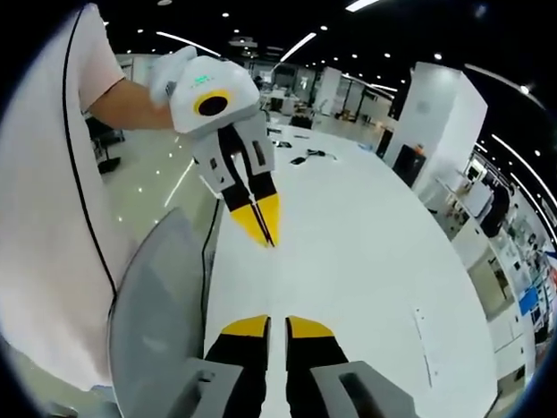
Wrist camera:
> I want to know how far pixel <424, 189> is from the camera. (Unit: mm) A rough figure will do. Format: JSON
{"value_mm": 2126}
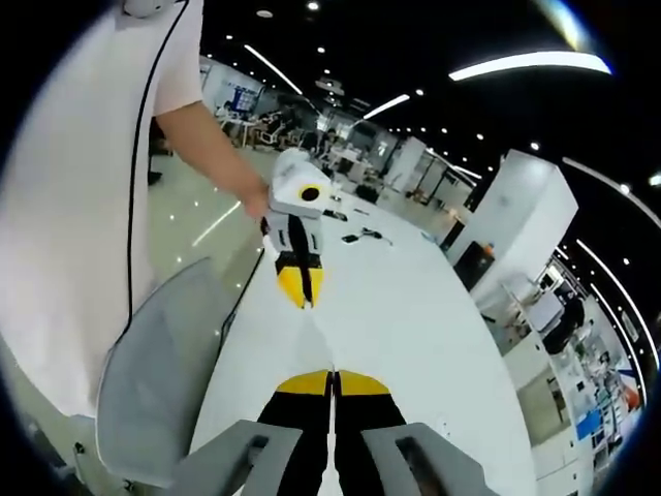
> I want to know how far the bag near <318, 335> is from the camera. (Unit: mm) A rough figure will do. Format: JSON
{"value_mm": 538}
